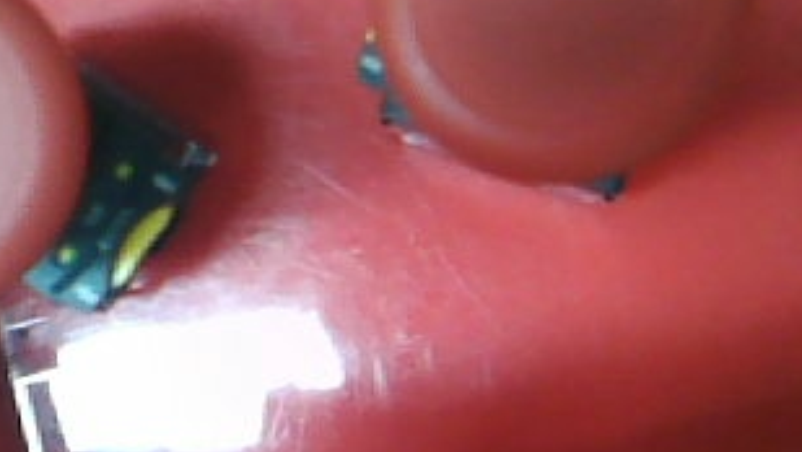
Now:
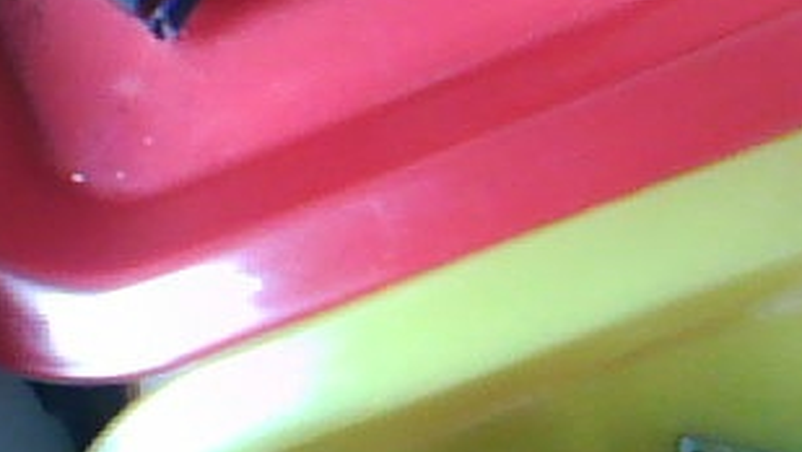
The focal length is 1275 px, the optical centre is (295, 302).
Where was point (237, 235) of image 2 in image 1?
out of view
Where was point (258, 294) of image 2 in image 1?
out of view
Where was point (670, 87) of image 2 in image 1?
out of view
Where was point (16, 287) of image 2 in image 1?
out of view
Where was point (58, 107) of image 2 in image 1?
out of view
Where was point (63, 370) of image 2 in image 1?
out of view
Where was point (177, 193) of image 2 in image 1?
out of view
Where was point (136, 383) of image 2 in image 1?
out of view
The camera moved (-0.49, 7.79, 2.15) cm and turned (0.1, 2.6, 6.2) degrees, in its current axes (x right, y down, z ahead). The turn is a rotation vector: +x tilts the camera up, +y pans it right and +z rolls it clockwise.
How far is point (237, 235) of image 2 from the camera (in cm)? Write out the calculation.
Same point in image 1: out of view, so can't triangulate
Depth by eye ≈ 16.4 cm
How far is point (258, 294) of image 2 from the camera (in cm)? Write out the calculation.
Same point in image 1: out of view, so can't triangulate
Depth by eye ≈ 16.2 cm
